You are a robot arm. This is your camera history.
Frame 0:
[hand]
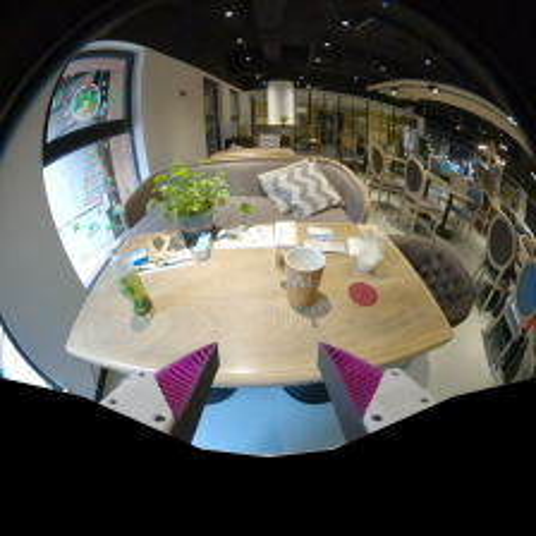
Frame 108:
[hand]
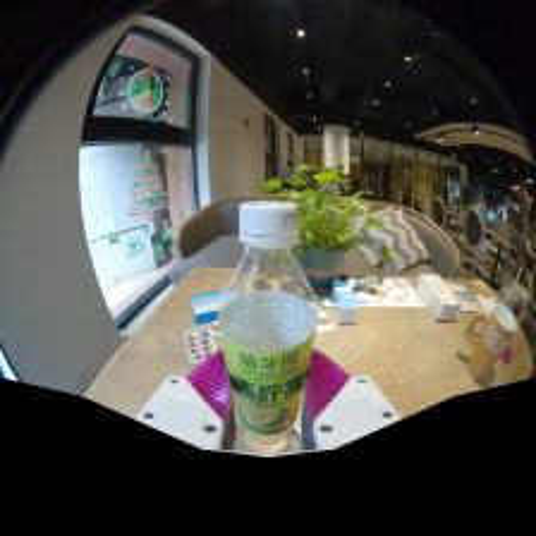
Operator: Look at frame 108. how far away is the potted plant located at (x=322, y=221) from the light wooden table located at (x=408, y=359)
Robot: About 0.33 metres.
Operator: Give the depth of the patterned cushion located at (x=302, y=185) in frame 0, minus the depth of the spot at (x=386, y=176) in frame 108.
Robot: -3.63 metres.
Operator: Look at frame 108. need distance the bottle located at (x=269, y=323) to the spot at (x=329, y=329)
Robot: About 0.33 metres.
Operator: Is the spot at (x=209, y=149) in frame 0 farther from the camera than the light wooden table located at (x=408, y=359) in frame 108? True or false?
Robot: True.
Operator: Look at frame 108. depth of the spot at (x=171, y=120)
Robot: About 1.12 metres.
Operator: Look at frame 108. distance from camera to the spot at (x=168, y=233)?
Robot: About 1.37 metres.
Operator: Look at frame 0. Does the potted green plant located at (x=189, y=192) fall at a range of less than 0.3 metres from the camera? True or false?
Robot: False.
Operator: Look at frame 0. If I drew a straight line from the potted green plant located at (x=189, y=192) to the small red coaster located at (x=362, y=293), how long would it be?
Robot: About 0.62 metres.
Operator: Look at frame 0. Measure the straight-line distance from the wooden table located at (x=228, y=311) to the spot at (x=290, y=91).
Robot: About 5.48 metres.
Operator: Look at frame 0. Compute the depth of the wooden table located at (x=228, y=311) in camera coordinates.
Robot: About 0.50 metres.
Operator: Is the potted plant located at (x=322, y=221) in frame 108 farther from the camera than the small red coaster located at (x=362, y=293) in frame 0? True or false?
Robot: False.
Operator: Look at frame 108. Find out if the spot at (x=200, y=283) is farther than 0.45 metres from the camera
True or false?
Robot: True.
